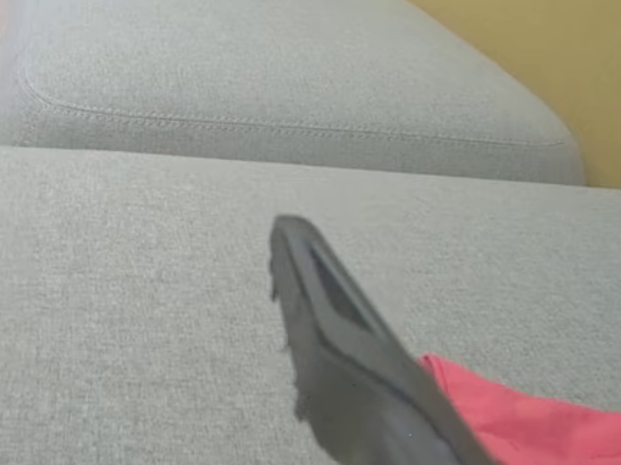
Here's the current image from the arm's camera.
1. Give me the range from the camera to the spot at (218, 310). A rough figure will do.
12 inches
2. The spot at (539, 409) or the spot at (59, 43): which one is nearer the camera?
the spot at (539, 409)
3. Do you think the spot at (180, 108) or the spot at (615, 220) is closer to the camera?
the spot at (615, 220)
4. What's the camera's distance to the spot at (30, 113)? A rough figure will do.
22 inches
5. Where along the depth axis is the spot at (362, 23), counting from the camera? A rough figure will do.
31 inches
